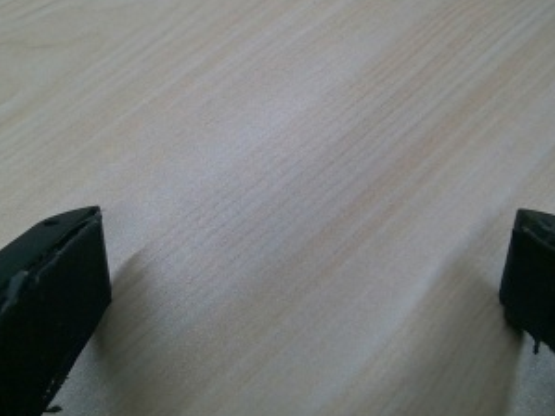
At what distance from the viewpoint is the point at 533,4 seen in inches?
6.08

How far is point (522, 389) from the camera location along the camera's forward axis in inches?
4.01

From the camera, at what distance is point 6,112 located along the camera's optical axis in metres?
0.13

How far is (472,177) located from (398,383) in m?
0.07

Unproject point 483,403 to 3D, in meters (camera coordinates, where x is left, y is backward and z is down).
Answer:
(-0.051, -0.101, 0.048)

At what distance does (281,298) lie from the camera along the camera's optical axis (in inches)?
4.33

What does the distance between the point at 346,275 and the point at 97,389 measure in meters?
0.07

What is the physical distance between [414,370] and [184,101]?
0.351 ft

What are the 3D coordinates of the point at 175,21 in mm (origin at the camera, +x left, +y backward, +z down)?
(39, -151, -71)

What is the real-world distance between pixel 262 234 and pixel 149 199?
36mm

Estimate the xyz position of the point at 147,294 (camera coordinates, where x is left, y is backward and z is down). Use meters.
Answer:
(0.036, -0.110, 0.024)

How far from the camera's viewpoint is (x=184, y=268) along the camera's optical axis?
11.3 cm

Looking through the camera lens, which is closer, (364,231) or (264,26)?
(364,231)

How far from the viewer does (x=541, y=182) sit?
0.12m

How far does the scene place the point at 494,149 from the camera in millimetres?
128

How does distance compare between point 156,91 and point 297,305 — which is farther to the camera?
point 156,91

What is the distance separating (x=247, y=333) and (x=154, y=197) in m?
0.05

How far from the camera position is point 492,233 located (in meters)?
0.12

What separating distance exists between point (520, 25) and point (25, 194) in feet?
0.60

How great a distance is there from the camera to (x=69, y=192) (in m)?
0.12

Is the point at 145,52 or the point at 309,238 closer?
the point at 309,238
